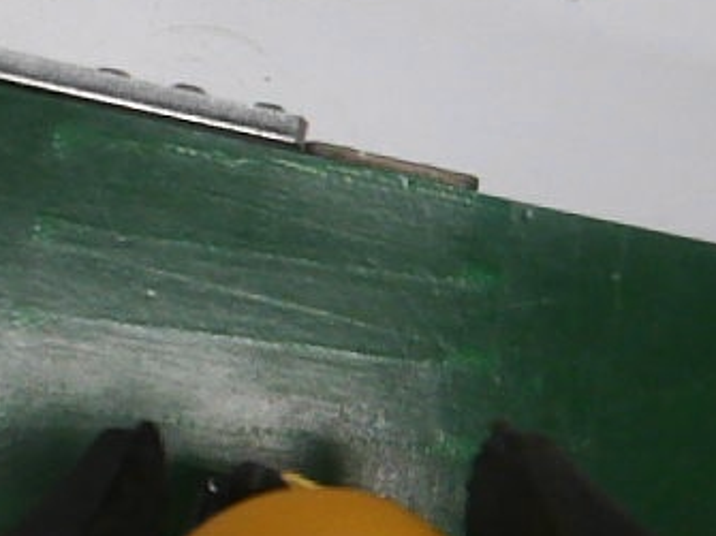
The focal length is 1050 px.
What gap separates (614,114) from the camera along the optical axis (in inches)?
11.19

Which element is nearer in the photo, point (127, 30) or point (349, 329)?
point (349, 329)

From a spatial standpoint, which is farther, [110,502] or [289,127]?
[289,127]

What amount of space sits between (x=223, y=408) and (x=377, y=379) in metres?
0.028

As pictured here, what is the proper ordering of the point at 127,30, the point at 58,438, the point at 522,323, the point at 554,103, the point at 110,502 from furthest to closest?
1. the point at 554,103
2. the point at 127,30
3. the point at 522,323
4. the point at 58,438
5. the point at 110,502

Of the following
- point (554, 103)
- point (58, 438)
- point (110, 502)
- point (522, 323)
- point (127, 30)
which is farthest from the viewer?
point (554, 103)

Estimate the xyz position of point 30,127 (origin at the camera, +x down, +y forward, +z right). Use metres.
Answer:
(-0.025, 0.182, -0.057)

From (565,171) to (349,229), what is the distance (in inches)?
4.00

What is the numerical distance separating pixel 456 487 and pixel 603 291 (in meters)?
0.047

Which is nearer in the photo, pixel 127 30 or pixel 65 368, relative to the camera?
pixel 65 368

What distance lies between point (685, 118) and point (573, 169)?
0.038 meters

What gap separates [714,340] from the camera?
0.205m

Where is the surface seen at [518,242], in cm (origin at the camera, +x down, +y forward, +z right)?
(-0.5, 19.9, 3.0)

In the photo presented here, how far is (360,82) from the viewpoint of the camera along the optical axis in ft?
0.876

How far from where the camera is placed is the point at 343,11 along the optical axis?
0.271m

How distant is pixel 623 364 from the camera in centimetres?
20.0

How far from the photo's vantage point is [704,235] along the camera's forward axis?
282mm

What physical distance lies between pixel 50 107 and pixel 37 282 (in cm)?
3.1

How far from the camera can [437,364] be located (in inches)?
7.53

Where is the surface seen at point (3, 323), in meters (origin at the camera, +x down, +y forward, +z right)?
(0.009, 0.175, -0.060)

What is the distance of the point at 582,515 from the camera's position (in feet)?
0.304

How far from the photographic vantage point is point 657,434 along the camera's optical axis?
198 millimetres

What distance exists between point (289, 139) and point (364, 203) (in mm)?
18
